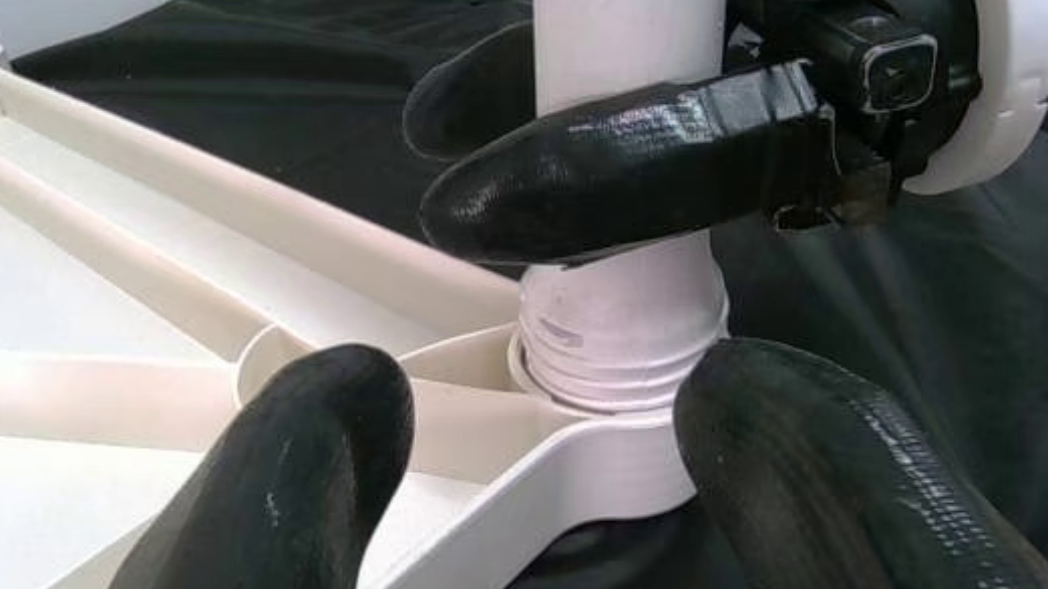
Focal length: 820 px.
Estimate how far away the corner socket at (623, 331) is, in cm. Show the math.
Real size: about 5.0 cm
Edge pixels: (510, 356), (726, 310)
Size in the image = sqrt((726 - 510)^2 + (356 - 310)^2) = 221 px
Depth = focal length * real size / size in the image = 820 * 5.0 / 221 = 18.6 cm
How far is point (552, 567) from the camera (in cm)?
18.7
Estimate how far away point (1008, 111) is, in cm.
13.5
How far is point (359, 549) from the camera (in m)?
0.086
